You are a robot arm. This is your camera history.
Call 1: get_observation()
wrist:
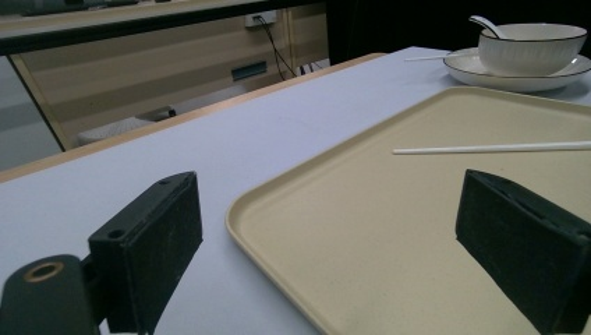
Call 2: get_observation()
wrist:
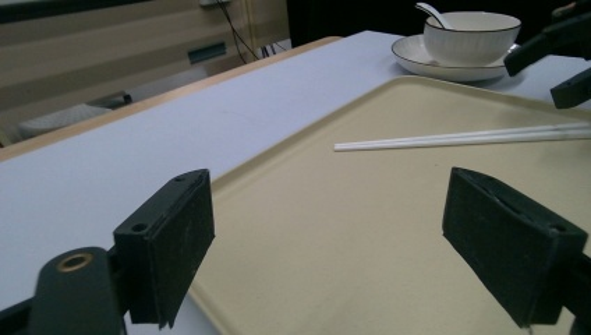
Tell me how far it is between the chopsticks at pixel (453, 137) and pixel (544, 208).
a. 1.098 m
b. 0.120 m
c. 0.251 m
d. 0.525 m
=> c
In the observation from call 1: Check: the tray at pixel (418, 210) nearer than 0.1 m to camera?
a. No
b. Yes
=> a
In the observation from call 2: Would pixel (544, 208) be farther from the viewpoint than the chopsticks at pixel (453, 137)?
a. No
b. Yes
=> a
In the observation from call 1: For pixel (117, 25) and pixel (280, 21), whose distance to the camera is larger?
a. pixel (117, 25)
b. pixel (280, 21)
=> b
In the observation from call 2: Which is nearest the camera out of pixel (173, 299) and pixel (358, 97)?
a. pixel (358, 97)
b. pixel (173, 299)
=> b
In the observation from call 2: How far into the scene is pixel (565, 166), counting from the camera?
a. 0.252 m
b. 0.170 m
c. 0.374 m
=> a
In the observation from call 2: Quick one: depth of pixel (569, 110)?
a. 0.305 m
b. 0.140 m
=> a
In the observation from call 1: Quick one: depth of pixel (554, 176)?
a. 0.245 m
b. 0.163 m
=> a
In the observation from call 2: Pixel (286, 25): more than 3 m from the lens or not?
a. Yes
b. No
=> b
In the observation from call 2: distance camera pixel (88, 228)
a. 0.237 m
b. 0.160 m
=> a
